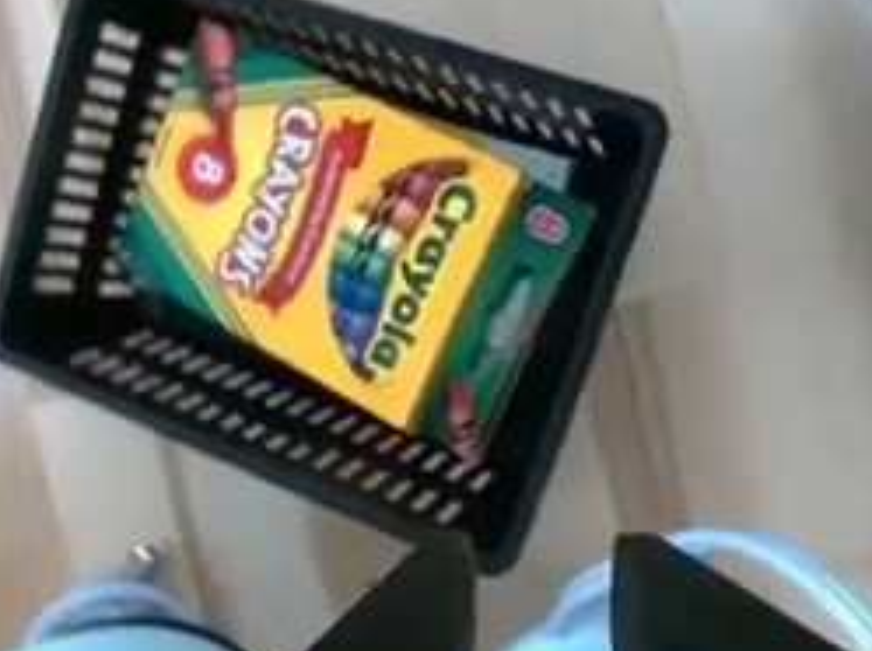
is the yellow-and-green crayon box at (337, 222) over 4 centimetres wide Yes
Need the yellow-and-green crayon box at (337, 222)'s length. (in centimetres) 11.1 centimetres
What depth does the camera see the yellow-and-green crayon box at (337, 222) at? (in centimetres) 28.8 centimetres
